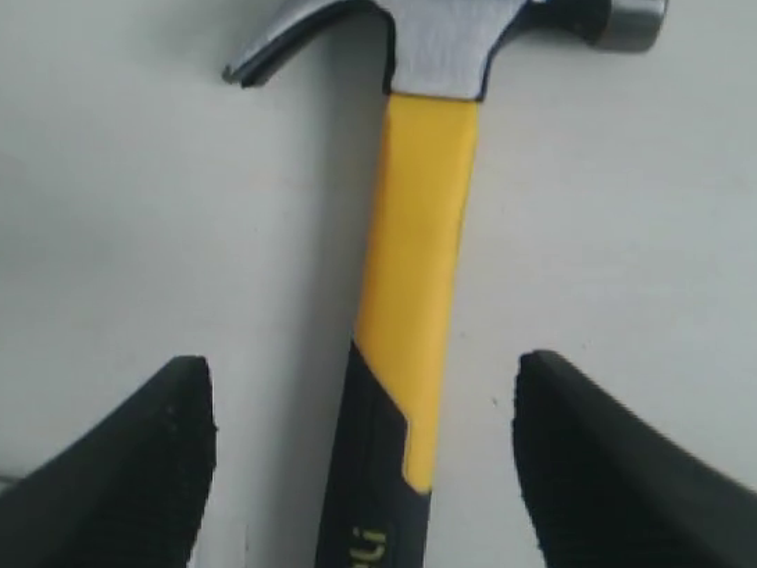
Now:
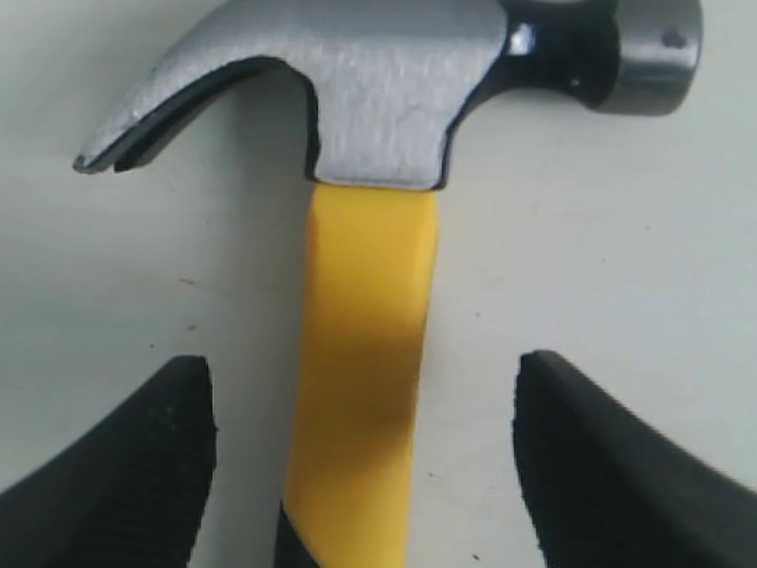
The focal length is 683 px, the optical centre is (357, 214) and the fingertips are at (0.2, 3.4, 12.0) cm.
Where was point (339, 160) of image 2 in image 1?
[409, 76]
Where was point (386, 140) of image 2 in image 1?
[443, 62]
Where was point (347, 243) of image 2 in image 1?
[411, 139]
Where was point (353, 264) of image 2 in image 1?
[416, 151]
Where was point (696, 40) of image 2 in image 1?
out of view
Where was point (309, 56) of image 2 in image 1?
out of view
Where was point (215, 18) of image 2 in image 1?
out of view
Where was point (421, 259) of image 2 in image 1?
[464, 155]
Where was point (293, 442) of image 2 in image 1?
[363, 285]
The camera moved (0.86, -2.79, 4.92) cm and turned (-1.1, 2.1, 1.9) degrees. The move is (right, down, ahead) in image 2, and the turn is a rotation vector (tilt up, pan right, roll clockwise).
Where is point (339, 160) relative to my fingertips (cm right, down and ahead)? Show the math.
Match in image 1: (409, 76)
Lens distortion: small
With the camera's turn undone = (409, 76) rotated by (1.1, -2.1, -1.9) degrees = (379, 61)
Shift in y = 61 − 160 = -99 px
Pixels from centre = 61 − 214 = -153 px
Depth = (focal length × move down − pixels from centre × move ahead) / shift = (683 × (-2.79) − (-153) × 4.92) / (-99) = (-1905.57 − (-752.76)) / (-99) = -1152.81 / (-99) = 11.6 cm
Right of the camera = (x − centre x) × depth / focal length = (339 − 357) × 11.6 / 683 = -0.3 cm
Down from the camera = (y − centre y) × depth / focal length = (160 − 214) × 11.6 / 683 = -0.9 cm
From the fingertips = (right, down, depth) − fingertips = (-0.3, -0.9, 11.6) − (0.2, 3.4, 12.0) = (-0.5, -4.3, -0.4) cm
Would the fingertips close on that exact spot? no
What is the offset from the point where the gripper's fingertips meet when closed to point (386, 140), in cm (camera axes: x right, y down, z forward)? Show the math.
Match in image 1: (443, 62)
Lens distortion: small
With the camera's turn undone = (443, 62) rotated by (1.1, -2.1, -1.9) degrees = (413, 46)
Shift in y = 46 − 140 = -94 px
Pixels from centre = 46 − 214 = -168 px
Depth = (focal length × move down − pixels from centre × move ahead) / shift = (683 × (-2.79) − (-168) × 4.92) / (-94) = (-1905.57 − (-826.56)) / (-94) = -1079.01 / (-94) = 11.5 cm
Right of the camera = (x − centre x) × depth / focal length = (386 − 357) × 11.5 / 683 = 0.5 cm
Down from the camera = (y − centre y) × depth / focal length = (140 − 214) × 11.5 / 683 = -1.2 cm
From the fingertips = (right, down, depth) − fingertips = (0.5, -1.2, 11.5) − (0.2, 3.4, 12.0) = (0.3, -4.6, -0.5) cm
Would the fingertips close on that exact spot? no
